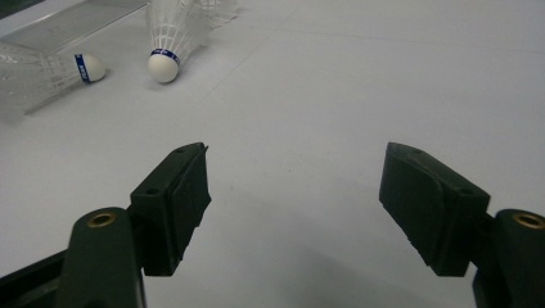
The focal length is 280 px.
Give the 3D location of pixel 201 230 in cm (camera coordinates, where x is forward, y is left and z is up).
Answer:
(14.5, 3.7, -4.0)

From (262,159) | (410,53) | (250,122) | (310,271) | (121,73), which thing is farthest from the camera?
(121,73)

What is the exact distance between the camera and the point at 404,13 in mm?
289

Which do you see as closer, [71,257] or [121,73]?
[71,257]

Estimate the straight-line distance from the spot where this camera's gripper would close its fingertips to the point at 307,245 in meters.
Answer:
0.043

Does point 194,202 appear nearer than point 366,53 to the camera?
Yes

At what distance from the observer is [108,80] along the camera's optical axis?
0.272 meters

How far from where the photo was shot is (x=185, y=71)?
0.865 feet

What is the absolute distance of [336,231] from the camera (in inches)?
5.34

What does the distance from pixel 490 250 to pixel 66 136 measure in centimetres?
26.4

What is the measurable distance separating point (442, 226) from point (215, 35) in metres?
0.304

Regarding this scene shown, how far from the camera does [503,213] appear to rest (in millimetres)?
66

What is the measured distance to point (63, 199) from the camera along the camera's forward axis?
173mm

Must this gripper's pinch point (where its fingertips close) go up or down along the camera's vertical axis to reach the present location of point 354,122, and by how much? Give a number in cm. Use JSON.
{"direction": "up", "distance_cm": 2.7}

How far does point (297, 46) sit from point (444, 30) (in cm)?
13.5

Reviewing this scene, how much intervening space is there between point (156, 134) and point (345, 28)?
20.9 centimetres

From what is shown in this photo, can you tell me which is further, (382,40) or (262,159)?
(382,40)

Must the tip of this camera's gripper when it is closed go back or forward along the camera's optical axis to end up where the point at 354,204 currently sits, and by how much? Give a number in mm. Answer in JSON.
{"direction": "forward", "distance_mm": 32}

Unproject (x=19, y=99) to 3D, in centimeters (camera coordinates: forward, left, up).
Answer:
(23.6, 21.4, 4.6)

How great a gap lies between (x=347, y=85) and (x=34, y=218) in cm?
22.6

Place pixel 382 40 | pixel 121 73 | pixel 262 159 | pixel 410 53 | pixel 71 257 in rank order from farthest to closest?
pixel 121 73 → pixel 382 40 → pixel 410 53 → pixel 262 159 → pixel 71 257

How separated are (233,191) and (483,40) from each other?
24.7 centimetres

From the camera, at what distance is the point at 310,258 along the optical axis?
0.128 m

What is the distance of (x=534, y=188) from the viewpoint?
13.8 cm

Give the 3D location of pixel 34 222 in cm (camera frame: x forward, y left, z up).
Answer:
(16.3, 14.0, -4.1)

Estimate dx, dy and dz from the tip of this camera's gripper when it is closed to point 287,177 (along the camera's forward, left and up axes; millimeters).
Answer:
(50, 0, -7)

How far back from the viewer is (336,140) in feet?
0.581
